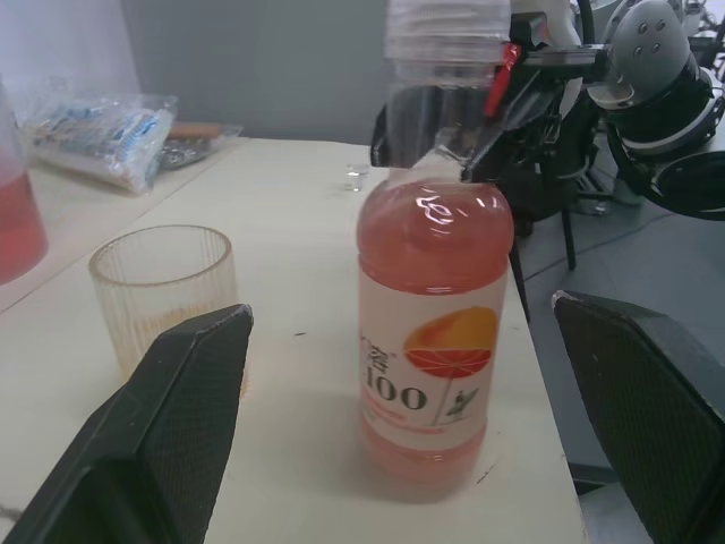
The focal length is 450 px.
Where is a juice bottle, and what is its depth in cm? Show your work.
Location: (434, 231)
Endpoints: (358, 232), (508, 253)
Size in pixels = √((508 - 358)² + (253 - 232)²) = 151 px
Actual size ≈ 5.9 cm
Distance = focal length × actual size / size in pixels = 450 × 5.9 / 151 = 17.6 cm
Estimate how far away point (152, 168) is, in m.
0.550
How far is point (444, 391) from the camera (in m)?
0.186
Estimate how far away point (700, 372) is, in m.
0.062
